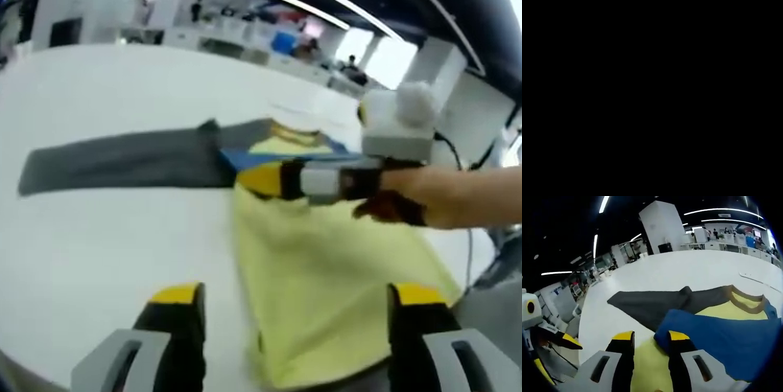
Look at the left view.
Checking point (304, 71) against the grey sleeve at (119, 162), the one with less depth is the grey sleeve at (119, 162).
Looking through the camera, point (413, 193) is about 155 millimeters away.
Looking through the camera, point (323, 216) is about 276 millimeters away.
From the look of it, point (257, 304) is 160 millimeters from the camera.
The camera's distance to point (177, 189) comes out to 242 millimeters.
Along the camera's viewing axis, point (231, 344) is 141 millimeters out.
